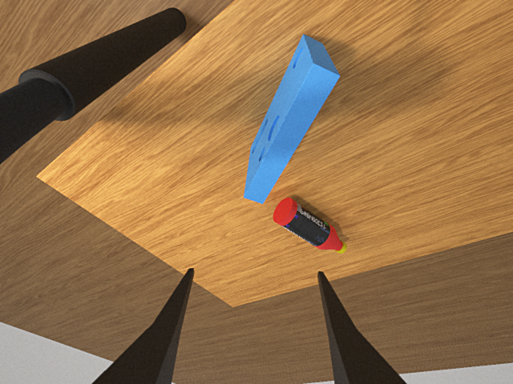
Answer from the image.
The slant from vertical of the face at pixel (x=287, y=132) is 90 deg.
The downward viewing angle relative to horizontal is 48 deg.
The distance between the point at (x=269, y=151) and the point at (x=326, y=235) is 32.2 centimetres.
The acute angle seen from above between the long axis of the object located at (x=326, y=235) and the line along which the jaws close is 38 deg.
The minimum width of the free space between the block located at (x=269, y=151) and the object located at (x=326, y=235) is 11.8 centimetres.
